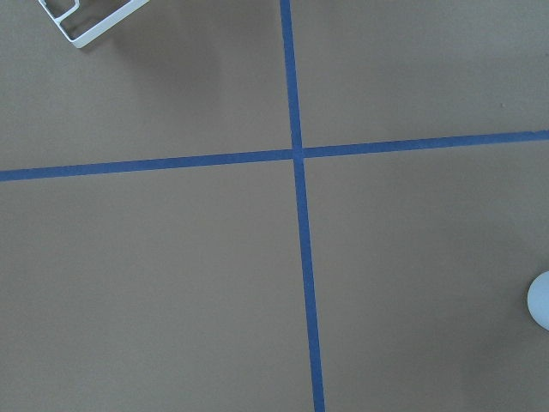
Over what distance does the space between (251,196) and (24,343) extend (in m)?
0.256

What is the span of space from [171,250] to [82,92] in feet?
0.579

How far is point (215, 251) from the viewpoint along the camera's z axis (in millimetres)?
383

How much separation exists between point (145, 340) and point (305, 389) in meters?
0.159

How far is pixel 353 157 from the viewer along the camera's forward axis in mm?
390

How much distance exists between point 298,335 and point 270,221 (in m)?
0.111

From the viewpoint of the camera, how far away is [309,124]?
1.281 feet

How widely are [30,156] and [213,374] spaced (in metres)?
0.273

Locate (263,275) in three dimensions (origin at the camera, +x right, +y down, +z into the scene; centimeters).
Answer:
(-1.1, 6.5, 38.2)

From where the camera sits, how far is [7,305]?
0.376 meters

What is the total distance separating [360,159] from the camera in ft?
1.279

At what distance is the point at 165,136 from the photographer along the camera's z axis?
1.272 feet

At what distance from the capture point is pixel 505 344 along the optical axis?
1.258 ft

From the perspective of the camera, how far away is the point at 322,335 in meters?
0.381

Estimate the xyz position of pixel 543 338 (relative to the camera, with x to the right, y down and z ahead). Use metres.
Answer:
(0.260, 0.126, 0.384)

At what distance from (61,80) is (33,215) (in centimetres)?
13.4

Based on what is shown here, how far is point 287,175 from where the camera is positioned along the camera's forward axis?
388 millimetres

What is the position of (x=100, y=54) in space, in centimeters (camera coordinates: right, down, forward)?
(-17.1, -15.1, 39.0)
